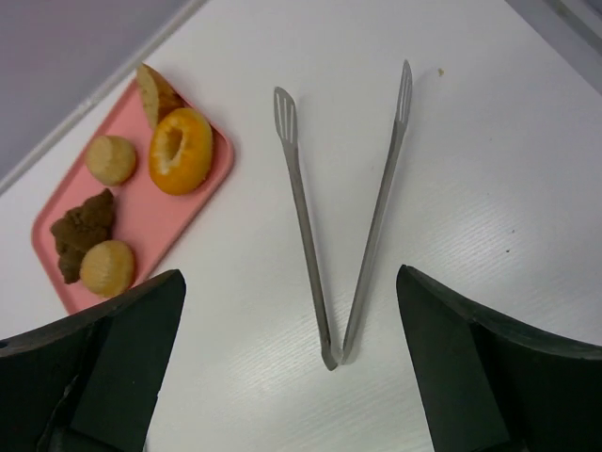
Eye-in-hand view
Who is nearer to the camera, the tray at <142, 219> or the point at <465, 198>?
the point at <465, 198>
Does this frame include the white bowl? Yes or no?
no
